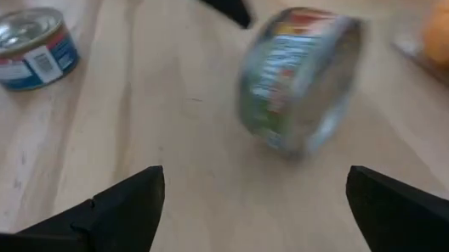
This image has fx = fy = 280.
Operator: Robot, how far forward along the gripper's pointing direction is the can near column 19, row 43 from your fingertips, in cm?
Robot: Approx. 15.6 cm.
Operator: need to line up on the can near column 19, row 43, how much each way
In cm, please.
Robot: Translate 19.6 cm left and 4.1 cm up.
